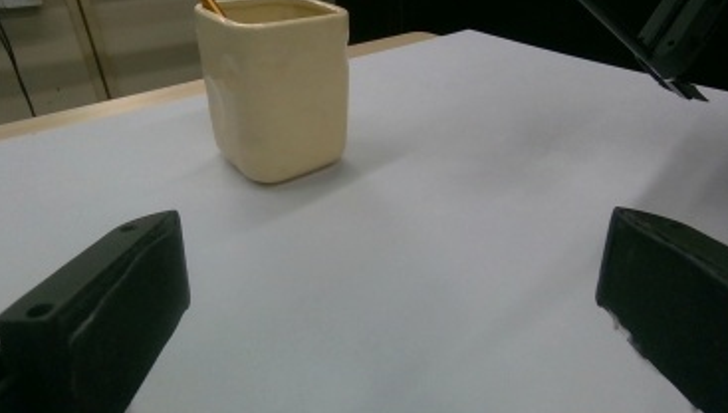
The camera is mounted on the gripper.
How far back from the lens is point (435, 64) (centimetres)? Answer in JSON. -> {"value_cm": 53.6}
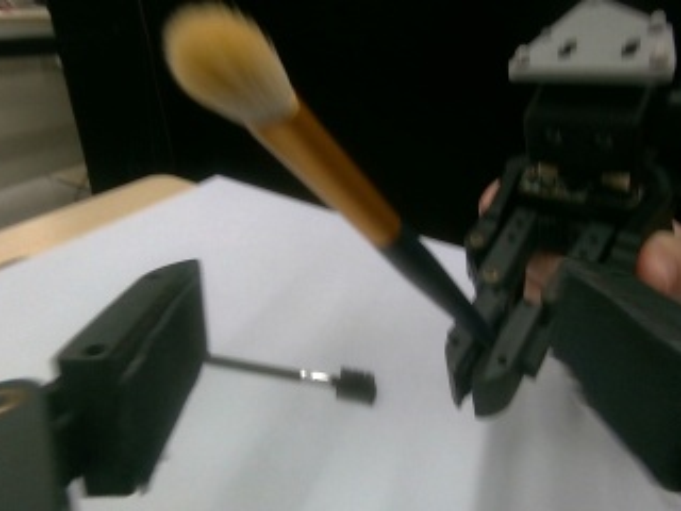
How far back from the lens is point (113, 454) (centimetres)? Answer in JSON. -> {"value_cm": 6.4}
